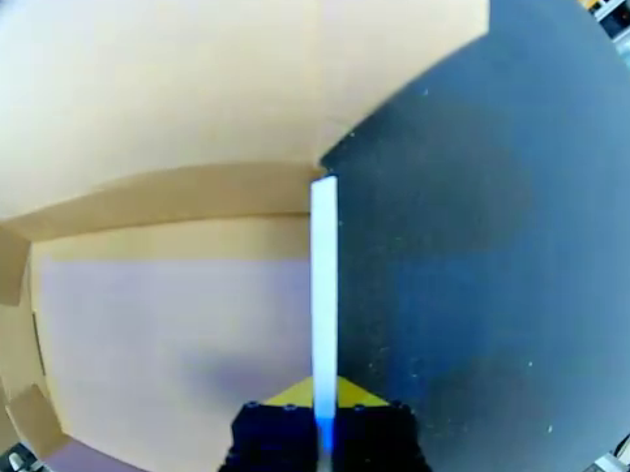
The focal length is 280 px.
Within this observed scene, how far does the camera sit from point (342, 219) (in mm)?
106

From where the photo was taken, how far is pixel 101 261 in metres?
0.104

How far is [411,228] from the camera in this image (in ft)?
0.346

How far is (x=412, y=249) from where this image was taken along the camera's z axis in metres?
0.104

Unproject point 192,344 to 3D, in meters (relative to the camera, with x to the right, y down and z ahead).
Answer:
(-0.051, 0.044, 0.099)

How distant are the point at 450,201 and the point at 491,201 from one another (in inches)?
0.89

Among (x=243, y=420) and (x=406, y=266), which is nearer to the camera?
(x=243, y=420)

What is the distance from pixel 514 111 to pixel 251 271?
0.529 ft

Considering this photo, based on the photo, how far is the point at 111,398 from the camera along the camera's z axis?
0.096 m

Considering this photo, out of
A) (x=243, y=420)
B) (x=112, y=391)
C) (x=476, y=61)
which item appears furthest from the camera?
(x=476, y=61)

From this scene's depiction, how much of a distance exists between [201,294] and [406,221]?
0.087m

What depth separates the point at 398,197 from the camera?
107 millimetres

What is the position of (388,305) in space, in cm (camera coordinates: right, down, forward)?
(2.9, 2.7, 10.1)

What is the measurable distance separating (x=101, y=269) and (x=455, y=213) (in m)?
0.167

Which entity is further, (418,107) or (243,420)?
(418,107)

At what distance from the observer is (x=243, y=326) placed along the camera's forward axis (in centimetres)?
9.9

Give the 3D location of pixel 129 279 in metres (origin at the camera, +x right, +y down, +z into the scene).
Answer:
(-0.084, 0.017, 0.103)

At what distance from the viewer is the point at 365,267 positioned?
0.338ft

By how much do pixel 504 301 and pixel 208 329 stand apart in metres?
0.131

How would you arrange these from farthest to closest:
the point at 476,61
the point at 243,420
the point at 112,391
the point at 476,61, the point at 112,391, the point at 243,420

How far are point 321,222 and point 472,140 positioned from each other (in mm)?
95

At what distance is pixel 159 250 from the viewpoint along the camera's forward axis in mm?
104
